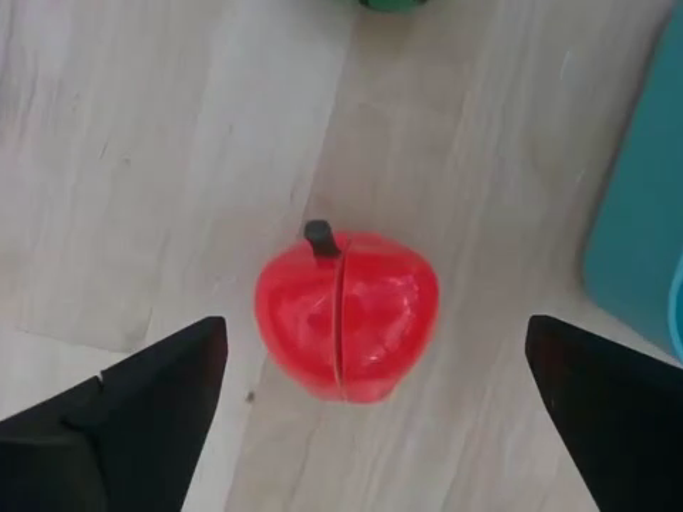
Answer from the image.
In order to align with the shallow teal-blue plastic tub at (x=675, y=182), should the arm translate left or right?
right
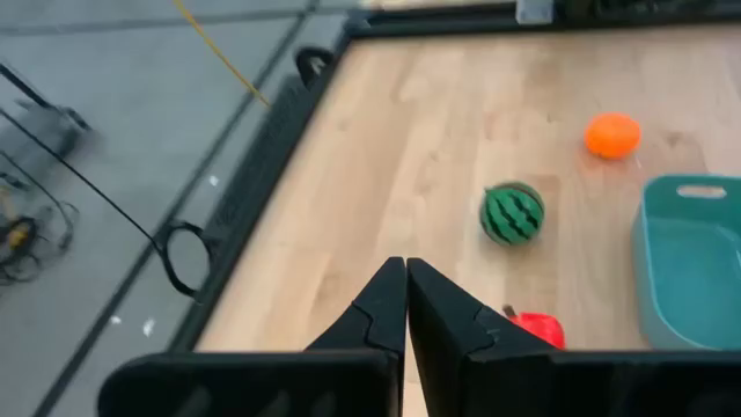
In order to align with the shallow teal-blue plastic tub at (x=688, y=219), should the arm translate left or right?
right
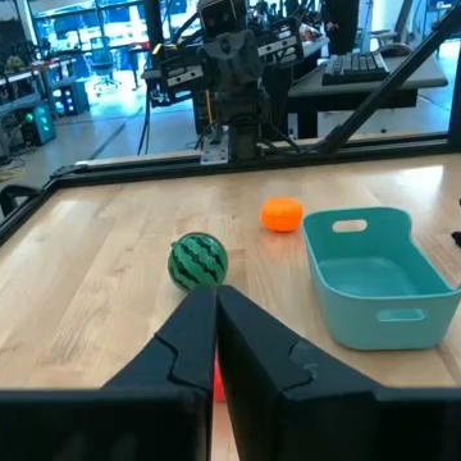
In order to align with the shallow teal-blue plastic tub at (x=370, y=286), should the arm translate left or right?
right
